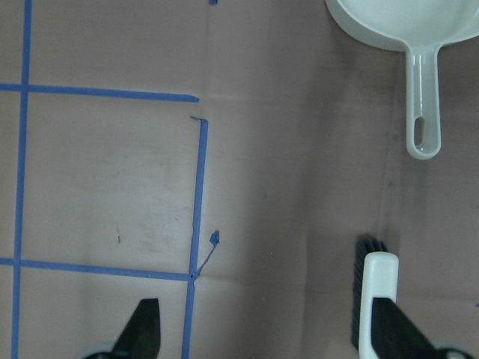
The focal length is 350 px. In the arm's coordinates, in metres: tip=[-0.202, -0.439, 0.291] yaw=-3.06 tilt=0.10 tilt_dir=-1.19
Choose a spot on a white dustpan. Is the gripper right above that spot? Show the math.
White dustpan: at (416, 28)
Spot straight below the gripper: (259, 221)
Offset right in the picture ≈ 0.199 m
Offset up in the picture ≈ 0.241 m
Picture right, in the arm's axes = (cos(yaw), sin(yaw)) = (cos(-3.06), sin(-3.06)) = (-0.997, -0.082)
Picture up, in the arm's axes = (-sin(yaw), cos(yaw)) = (0.082, -0.997)
Move = offset right × picture right + offset up × picture up = 0.199 × (-0.997, -0.082) + 0.241 × (0.082, -0.997) = (-0.179, -0.257) m
Target = tip + move = (-0.202, -0.439) + (-0.179, -0.257) = (-0.381, -0.696) m
Length of the move = √((-0.179)² + (-0.257)²) = 0.313 m
Lined up (within 0.02 m)? 0.313 ≥ 0.02, so no
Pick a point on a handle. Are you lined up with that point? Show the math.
Handle: at (423, 119)
Spot straight below the gripper: (259, 221)
Offset right in the picture ≈ 0.173 m
Offset up in the picture ≈ 0.116 m
Picture right, in the arm's axes = (cos(yaw), sin(yaw)) = (cos(-3.06), sin(-3.06)) = (-0.997, -0.082)
Picture up, in the arm's axes = (-sin(yaw), cos(yaw)) = (0.082, -0.997)
Move = offset right × picture right + offset up × picture up = 0.173 × (-0.997, -0.082) + 0.116 × (0.082, -0.997) = (-0.163, -0.130) m
Target = tip + move = (-0.202, -0.439) + (-0.163, -0.130) = (-0.365, -0.569) m
Length of the move = √((-0.163)² + (-0.130)²) = 0.208 m
Lined up (within 0.02 m)? 0.208 ≥ 0.02, so no
